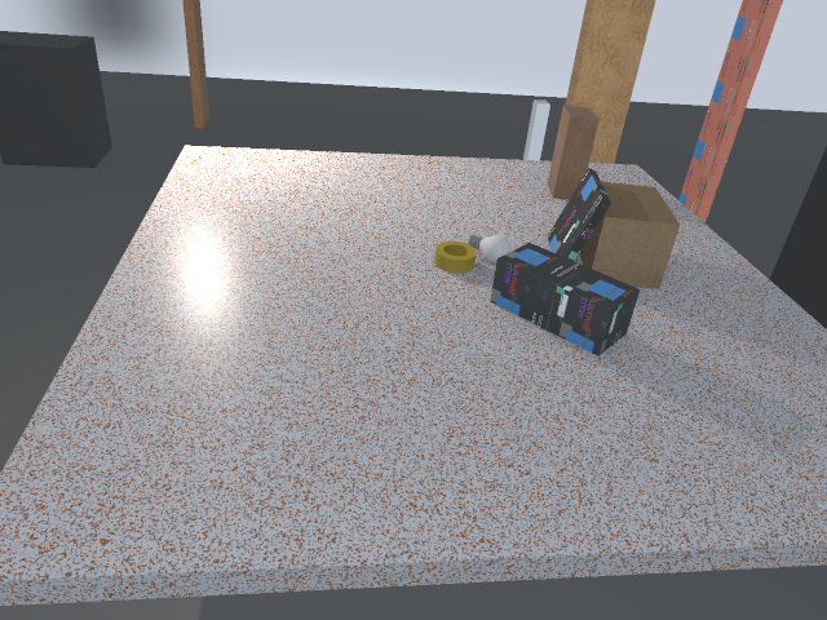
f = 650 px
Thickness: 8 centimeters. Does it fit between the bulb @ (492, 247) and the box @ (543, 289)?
Nope.
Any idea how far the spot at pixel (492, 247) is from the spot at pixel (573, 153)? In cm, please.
29
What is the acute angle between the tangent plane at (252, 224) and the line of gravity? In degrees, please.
90
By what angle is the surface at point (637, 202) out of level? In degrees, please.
0
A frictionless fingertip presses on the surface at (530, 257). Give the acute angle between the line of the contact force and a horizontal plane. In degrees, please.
90
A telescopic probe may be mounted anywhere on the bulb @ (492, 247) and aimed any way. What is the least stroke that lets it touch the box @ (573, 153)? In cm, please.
25
